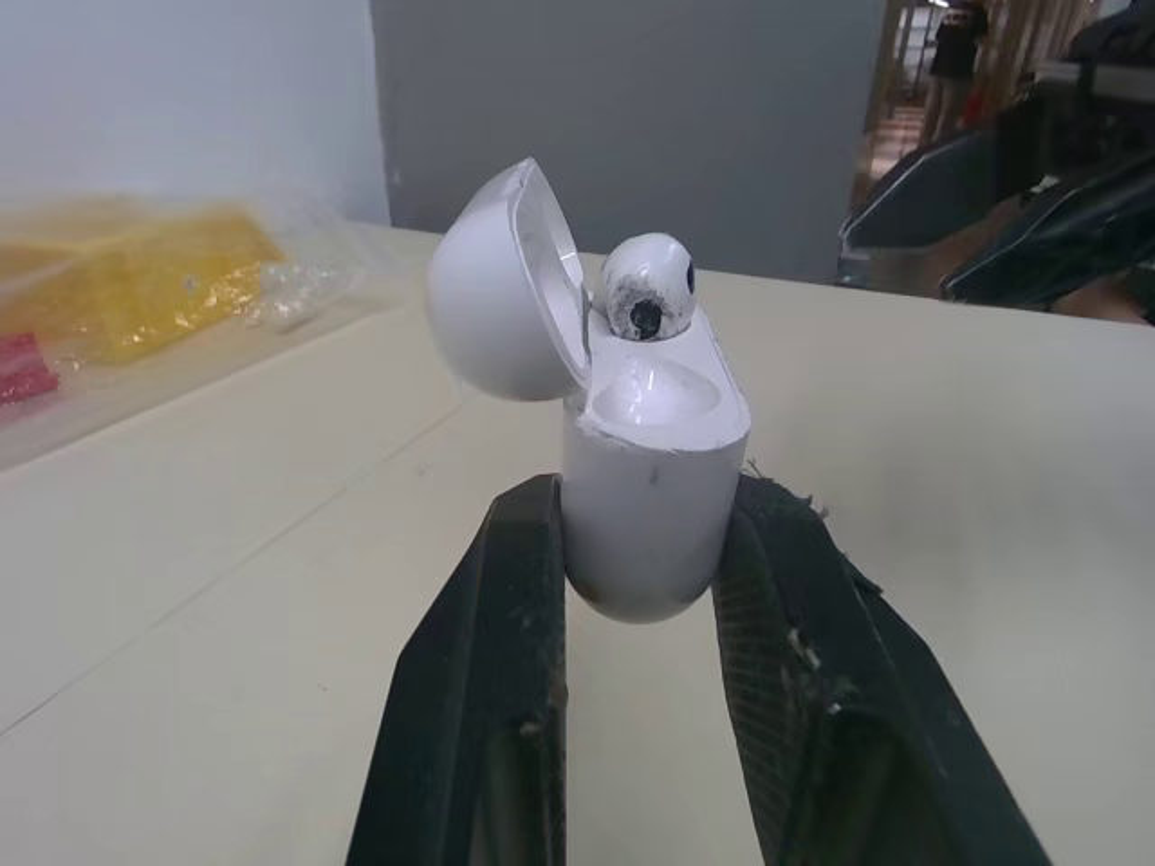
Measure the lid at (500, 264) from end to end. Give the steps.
True span ≈ 2.4 cm
Opposite edges: (487, 182), (523, 399)
Apparent span = √((523 - 487)² + (399 - 182)²) = 220 px
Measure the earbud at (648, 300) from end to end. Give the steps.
True span ≈ 1.2 cm
Opposite edges: (648, 235), (648, 340)
Apparent span = 340 - 235 = 105 px
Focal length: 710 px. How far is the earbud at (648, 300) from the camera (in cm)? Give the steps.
Distance = focal length · true span / apparent span = 710 · 1.2 / 105 = 8.1 cm
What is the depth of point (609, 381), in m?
0.076
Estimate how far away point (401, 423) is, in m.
0.384
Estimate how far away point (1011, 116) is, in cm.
19.9
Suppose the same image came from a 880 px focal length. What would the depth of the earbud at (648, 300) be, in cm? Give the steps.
Distance = focal length · true span / apparent span = 880 · 1.2 / 105 = 10.1 cm
